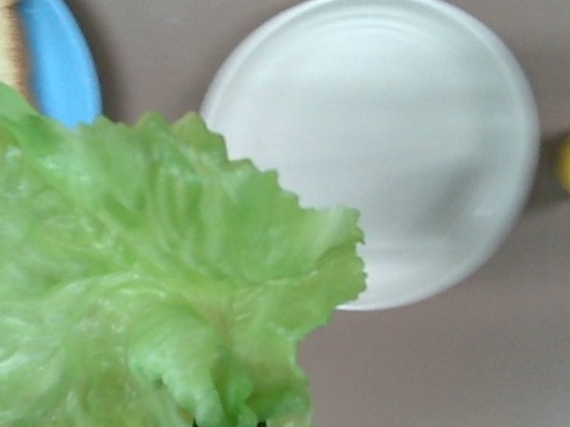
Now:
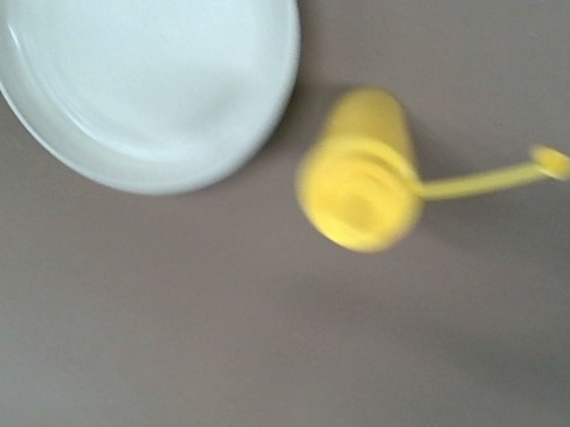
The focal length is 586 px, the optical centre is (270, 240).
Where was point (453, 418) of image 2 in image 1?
out of view
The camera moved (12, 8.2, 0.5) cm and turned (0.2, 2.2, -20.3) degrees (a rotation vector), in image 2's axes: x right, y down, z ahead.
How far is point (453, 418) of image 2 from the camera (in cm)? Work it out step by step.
In image 1: out of view, so can't triangulate
Depth by eye ≈ 45.3 cm
